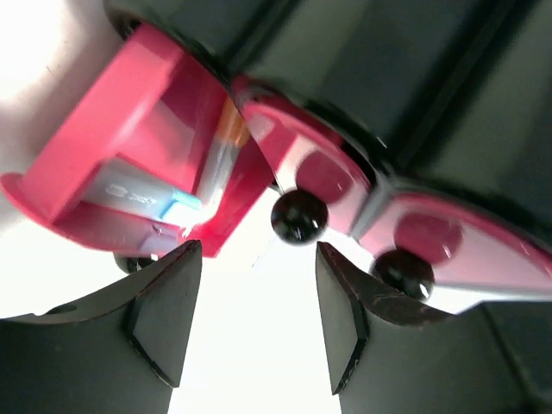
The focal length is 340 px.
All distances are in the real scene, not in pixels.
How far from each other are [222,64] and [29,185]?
76 mm

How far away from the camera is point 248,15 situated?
104 mm

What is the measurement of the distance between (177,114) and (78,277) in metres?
0.116

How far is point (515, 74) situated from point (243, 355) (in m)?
0.637

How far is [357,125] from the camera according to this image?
0.090 m

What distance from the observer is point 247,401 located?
615mm

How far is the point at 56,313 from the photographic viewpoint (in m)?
0.068

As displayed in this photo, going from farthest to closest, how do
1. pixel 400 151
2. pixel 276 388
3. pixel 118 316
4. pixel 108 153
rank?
1. pixel 276 388
2. pixel 108 153
3. pixel 400 151
4. pixel 118 316

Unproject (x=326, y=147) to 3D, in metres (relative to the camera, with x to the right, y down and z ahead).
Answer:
(0.017, -0.019, 0.100)

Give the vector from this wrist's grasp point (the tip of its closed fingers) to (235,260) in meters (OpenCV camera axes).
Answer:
(-0.044, 0.057, 0.346)

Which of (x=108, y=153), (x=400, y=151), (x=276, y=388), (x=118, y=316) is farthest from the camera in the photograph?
(x=276, y=388)

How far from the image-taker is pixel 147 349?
0.276 ft

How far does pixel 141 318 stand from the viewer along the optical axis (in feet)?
0.265

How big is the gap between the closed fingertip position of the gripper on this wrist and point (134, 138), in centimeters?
8.0

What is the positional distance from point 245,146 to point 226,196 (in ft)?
0.153

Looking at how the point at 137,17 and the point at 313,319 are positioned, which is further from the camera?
the point at 313,319

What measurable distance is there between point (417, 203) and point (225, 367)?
0.624m

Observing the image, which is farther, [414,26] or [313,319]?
[313,319]

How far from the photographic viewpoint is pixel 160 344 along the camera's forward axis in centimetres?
9.4

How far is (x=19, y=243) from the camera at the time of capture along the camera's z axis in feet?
0.500

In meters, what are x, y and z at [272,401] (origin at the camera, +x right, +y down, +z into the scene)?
(0.005, 0.347, 0.611)

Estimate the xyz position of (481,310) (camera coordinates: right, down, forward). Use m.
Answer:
(0.024, 0.011, 0.037)

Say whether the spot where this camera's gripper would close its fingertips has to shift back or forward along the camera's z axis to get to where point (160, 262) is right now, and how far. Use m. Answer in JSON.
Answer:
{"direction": "back", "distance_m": 0.037}

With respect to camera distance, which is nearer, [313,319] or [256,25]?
[256,25]

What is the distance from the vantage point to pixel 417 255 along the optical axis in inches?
6.04

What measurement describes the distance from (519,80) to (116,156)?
0.479ft

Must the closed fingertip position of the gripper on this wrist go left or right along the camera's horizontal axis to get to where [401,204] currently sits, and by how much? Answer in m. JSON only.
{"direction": "right", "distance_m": 0.047}
